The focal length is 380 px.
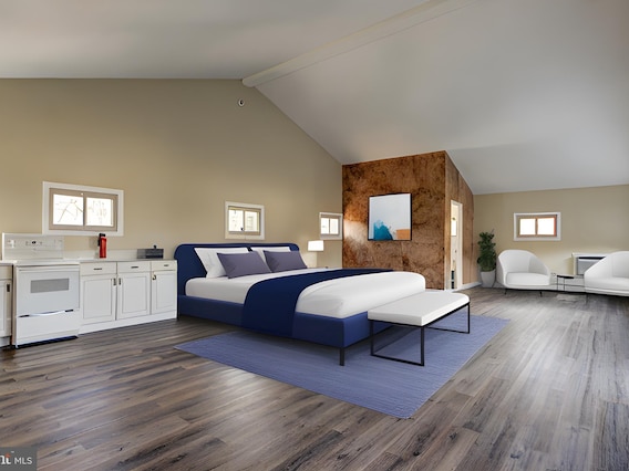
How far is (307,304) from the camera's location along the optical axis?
11.7 ft

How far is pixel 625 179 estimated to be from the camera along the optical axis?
23.8 feet

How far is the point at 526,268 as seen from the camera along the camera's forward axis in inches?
303

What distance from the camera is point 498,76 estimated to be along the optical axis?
536 centimetres

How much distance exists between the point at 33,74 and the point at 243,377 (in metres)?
3.99

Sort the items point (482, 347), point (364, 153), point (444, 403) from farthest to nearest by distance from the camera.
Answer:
1. point (364, 153)
2. point (482, 347)
3. point (444, 403)

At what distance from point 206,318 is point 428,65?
4746mm

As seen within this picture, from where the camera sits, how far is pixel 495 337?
162 inches

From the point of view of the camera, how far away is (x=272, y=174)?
23.4ft

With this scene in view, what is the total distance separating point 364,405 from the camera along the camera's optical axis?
2424mm

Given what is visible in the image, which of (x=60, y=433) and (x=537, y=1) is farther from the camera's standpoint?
(x=537, y=1)

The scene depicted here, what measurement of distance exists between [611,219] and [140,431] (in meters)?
8.84

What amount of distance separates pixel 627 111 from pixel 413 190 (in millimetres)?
3486

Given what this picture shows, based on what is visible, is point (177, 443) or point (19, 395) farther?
point (19, 395)

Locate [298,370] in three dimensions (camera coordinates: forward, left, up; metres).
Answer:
(3.07, 0.13, -1.10)

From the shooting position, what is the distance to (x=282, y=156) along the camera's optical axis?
24.2 feet

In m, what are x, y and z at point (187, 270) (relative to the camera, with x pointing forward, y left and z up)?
(5.41, 1.82, -0.50)

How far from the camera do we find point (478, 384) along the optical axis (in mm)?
2789

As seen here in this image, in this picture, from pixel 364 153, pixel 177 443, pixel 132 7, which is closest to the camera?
pixel 177 443

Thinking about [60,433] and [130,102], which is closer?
[60,433]

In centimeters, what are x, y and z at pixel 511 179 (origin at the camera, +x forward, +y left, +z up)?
(802, -417, 119)

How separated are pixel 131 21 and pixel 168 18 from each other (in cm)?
32

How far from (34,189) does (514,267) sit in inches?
318
